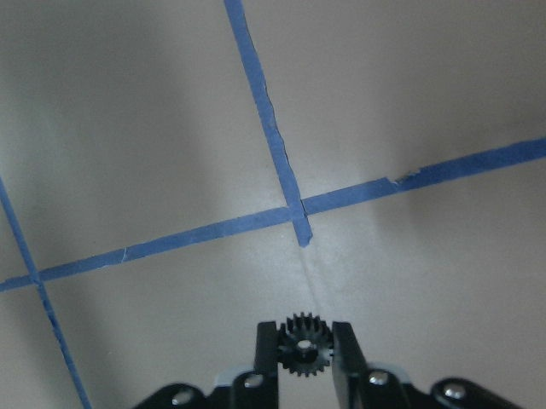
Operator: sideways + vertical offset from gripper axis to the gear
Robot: 0.1 centimetres right, then 0.3 centimetres up
